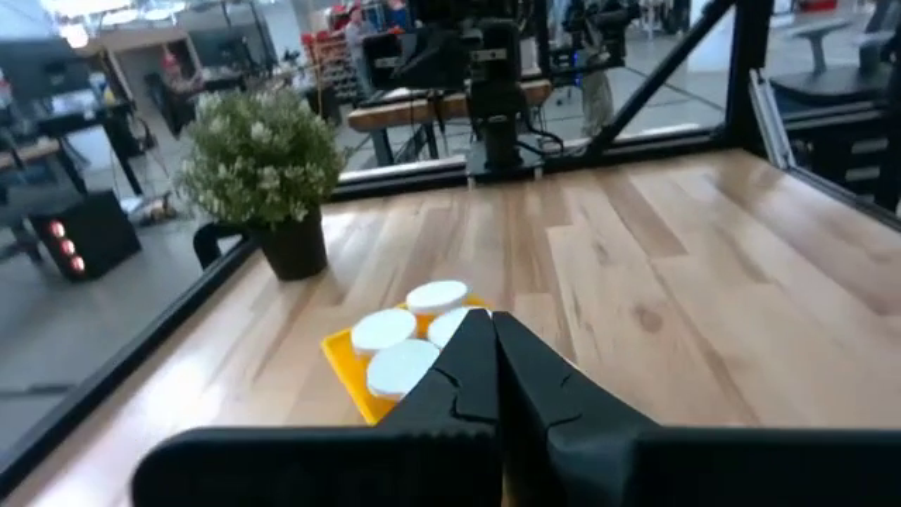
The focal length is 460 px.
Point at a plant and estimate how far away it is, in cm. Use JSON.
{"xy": [263, 161], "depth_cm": 45.8}
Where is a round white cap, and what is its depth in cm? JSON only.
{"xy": [437, 296], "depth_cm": 33.1}
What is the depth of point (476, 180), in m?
0.736
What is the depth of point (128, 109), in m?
3.729
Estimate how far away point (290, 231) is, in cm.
50.9
